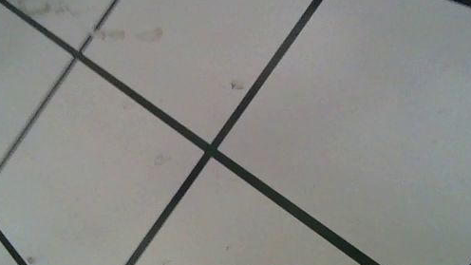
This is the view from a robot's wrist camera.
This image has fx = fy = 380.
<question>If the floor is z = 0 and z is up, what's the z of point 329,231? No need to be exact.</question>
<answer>0mm</answer>
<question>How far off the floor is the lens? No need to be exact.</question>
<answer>146mm</answer>
